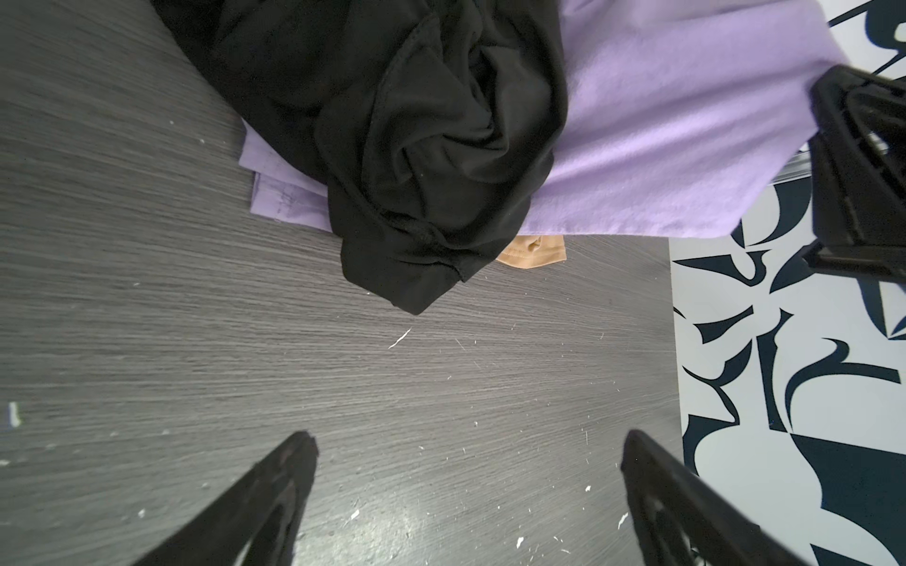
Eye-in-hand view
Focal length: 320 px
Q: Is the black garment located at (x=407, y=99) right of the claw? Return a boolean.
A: false
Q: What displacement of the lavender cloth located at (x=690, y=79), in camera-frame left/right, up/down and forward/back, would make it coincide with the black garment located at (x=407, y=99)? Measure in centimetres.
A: left by 15.2 cm, down by 1.7 cm and back by 1.3 cm
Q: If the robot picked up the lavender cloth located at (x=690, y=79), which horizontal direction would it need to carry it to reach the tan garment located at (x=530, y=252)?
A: left
